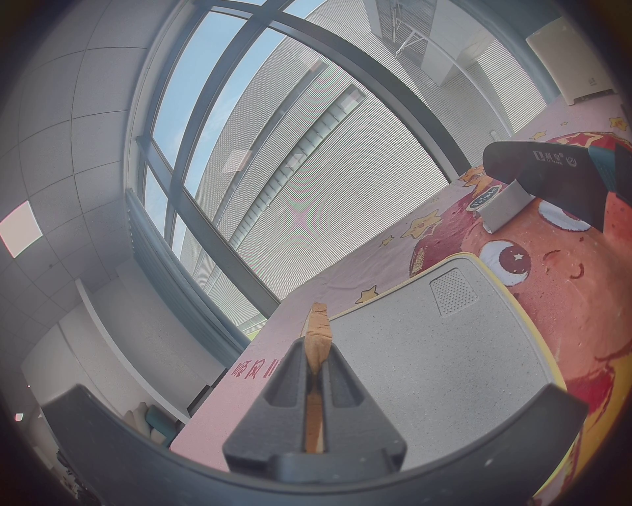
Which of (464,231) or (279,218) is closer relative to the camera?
(464,231)

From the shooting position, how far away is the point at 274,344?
31.4 centimetres

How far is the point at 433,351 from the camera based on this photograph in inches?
3.56

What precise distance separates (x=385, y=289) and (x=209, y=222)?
1.494 metres

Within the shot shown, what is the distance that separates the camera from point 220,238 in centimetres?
130.2

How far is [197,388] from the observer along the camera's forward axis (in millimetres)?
2008

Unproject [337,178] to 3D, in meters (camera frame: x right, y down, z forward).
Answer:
(0.111, -0.374, 0.811)

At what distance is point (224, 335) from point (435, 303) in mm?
1930

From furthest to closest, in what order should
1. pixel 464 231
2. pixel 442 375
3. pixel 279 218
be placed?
pixel 279 218 > pixel 464 231 > pixel 442 375

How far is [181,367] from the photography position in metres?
2.015

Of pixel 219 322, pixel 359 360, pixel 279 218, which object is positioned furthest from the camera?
pixel 219 322

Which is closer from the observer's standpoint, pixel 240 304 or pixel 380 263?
pixel 380 263

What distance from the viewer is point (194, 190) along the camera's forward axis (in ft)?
4.098

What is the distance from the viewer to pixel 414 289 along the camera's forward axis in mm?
160

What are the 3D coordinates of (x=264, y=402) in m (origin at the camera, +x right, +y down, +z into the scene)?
(-0.017, 0.051, 0.045)

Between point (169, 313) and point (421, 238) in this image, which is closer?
point (421, 238)

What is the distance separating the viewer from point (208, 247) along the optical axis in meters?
1.216

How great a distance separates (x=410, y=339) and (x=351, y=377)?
8.2 cm

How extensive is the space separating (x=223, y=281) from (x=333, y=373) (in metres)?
1.809

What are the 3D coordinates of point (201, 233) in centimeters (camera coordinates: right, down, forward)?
(-91.3, -15.7, 122.1)

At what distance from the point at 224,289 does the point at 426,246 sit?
1.862 metres

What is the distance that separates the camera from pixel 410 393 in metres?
0.077

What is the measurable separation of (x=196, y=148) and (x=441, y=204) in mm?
1510
